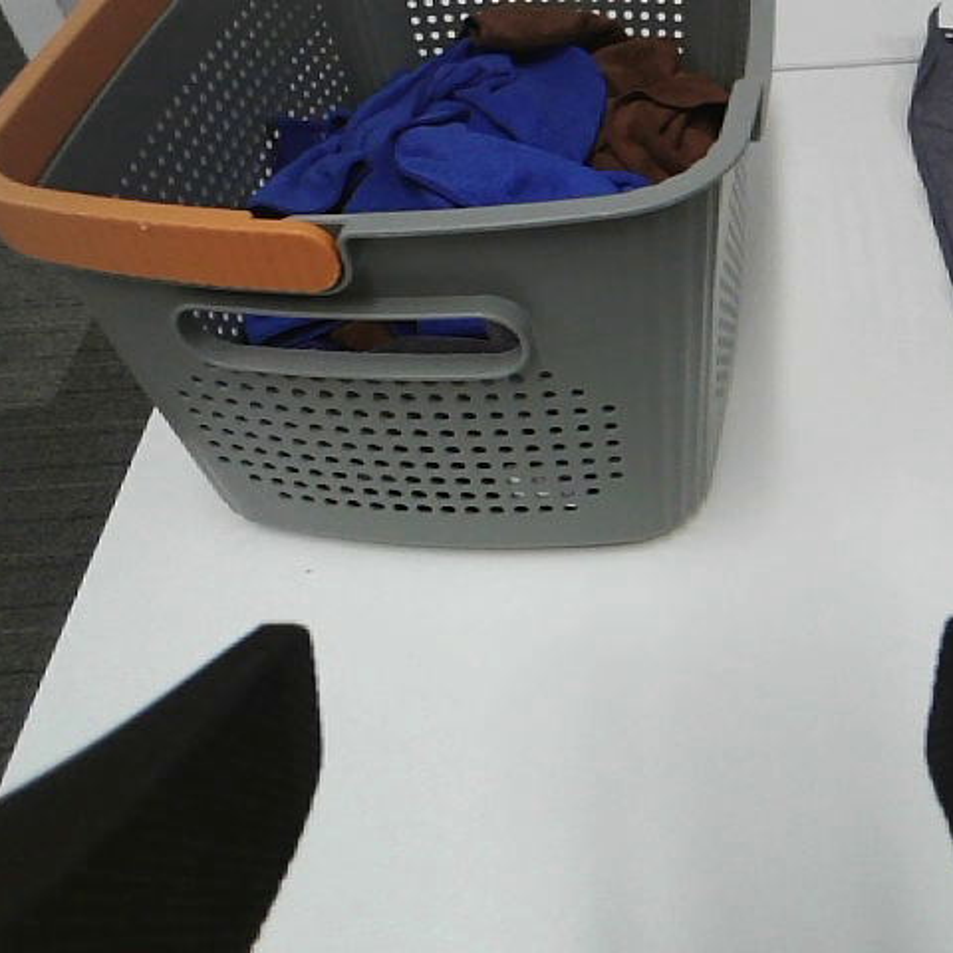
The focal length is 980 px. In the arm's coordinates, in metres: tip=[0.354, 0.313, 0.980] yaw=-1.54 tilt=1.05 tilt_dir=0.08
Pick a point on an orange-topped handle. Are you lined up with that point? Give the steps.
Orange-topped handle: at (143, 239)
Spot straight below the gripper: below the image
Offset right in the image ~ -0.149 m
Offset up in the image ~ 0.182 m
Image right, in the arm's axes = (cos(yaw), sin(yaw)) = (cos(-1.54), sin(-1.54)) = (0.031, -1.000)
Image up, in the arm's axes = (-sin(yaw), cos(yaw)) = (1.000, 0.031)
Move = offset right * image right + offset up * image up = -0.149 * (0.031, -1.000) + 0.182 * (1.000, 0.031) = (0.177, 0.155) m
New position = tip + move = (0.354, 0.313) + (0.177, 0.155) = (0.531, 0.468) m
Distance to move = sqrt(0.177**2 + 0.155**2) = 0.235 m
Lined up (within 0.02 m)? 0.235 >= 0.02, so no
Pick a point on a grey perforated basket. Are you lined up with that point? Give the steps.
Grey perforated basket: at (576, 437)
Spot straight below the gripper: below the image
Offset right in the image ~ -0.028 m
Offset up in the image ~ 0.180 m
Image right, in the arm's axes = (cos(yaw), sin(yaw)) = (cos(-1.54), sin(-1.54)) = (0.031, -1.000)
Image up, in the arm's axes = (-sin(yaw), cos(yaw)) = (1.000, 0.031)
Move = offset right * image right + offset up * image up = -0.028 * (0.031, -1.000) + 0.180 * (1.000, 0.031) = (0.179, 0.034) m
New position = tip + move = (0.354, 0.313) + (0.179, 0.034) = (0.533, 0.347) m
Distance to move = sqrt(0.179**2 + 0.034**2) = 0.182 m
Lined up (within 0.02 m)? 0.182 >= 0.02, so no
